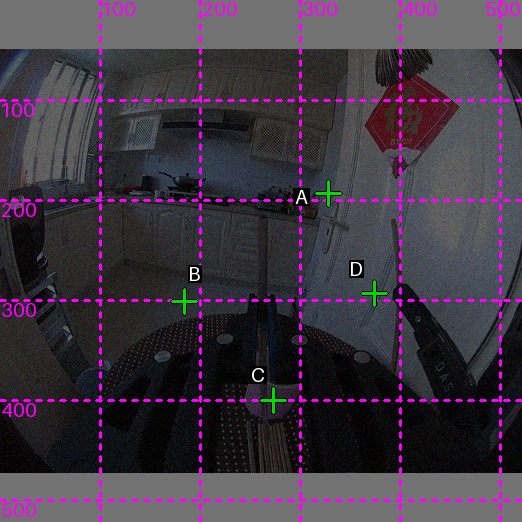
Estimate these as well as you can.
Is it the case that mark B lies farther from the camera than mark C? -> Yes
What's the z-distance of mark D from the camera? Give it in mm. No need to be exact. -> Around 556 millimetres
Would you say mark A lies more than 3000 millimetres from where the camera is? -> No
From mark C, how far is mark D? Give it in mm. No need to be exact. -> Around 482 millimetres
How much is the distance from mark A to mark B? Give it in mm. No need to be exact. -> Around 1569 millimetres
